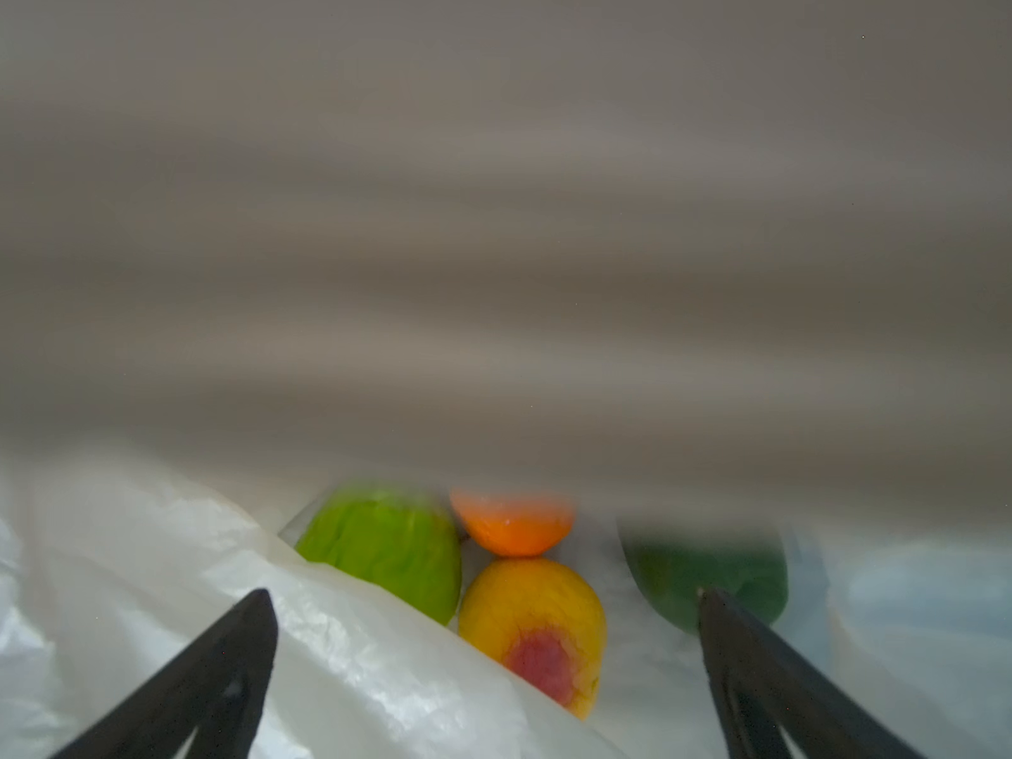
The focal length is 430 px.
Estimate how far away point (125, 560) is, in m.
0.226
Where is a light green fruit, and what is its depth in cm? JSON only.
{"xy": [385, 552], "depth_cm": 20.7}
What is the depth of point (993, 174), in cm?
27.6
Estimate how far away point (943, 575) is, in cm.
21.7
